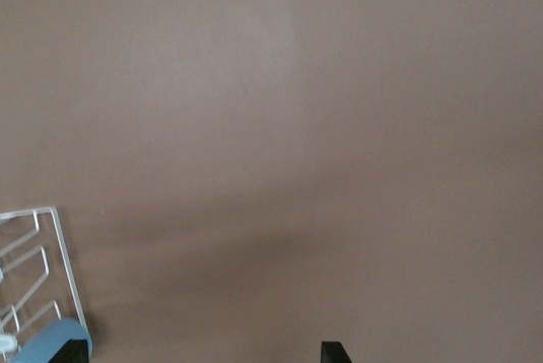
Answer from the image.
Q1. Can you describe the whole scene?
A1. Most of the view is a plain, brownish-grey surface with soft shadows across it. A white wire rack is partly in view at the left edge, with a smooth, rounded blue object at its lower end. Two dark gripper tips poke in at the bottom edge.

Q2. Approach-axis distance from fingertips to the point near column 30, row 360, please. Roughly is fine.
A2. ~29 cm.

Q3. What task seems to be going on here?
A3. It may involve the rack and the blue object, but the photo doesn't make the task clear.

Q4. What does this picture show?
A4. It shows a mostly bare brownish surface with part of a white wire rack and a rounded blue object at the lower left.

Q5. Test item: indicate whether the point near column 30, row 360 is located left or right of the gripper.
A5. Left.

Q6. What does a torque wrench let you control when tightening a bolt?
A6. How much twisting force is applied

